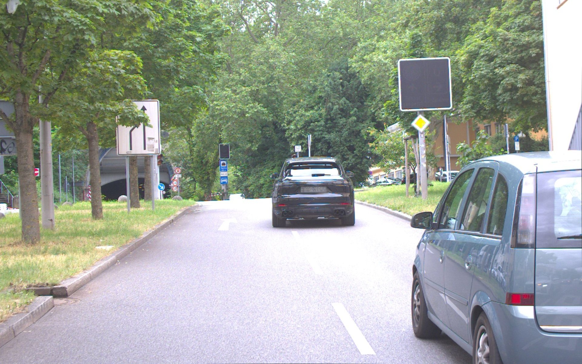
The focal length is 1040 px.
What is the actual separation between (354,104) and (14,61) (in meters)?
53.0

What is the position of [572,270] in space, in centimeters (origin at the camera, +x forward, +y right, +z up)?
(543, 148, -48)

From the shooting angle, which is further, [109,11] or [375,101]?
[375,101]

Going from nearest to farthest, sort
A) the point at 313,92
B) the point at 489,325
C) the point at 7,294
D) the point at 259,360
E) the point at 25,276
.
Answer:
the point at 489,325
the point at 259,360
the point at 7,294
the point at 25,276
the point at 313,92

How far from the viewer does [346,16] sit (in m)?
71.5

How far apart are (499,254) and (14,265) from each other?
9876mm

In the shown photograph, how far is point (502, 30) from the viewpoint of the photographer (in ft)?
99.8

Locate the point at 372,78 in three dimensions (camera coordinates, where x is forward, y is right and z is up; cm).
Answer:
(6673, 540, 636)

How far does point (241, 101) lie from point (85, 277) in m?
57.1

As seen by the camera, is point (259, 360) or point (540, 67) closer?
point (259, 360)

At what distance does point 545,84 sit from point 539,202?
2502 centimetres

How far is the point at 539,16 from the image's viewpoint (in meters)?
30.6

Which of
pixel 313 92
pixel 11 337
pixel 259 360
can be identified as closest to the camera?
pixel 259 360

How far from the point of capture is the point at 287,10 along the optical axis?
7230cm

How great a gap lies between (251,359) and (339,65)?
209 ft

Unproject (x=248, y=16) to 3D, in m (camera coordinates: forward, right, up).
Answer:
(71.26, -2.78, 10.99)

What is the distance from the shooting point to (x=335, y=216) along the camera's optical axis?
77.8 ft

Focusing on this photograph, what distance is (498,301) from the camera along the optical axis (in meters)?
6.13

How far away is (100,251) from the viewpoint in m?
16.5

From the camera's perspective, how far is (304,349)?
28.6ft

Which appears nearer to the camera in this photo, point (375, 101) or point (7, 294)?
point (7, 294)

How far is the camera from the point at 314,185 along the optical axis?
2368 centimetres

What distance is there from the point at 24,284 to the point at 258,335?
13.2 feet
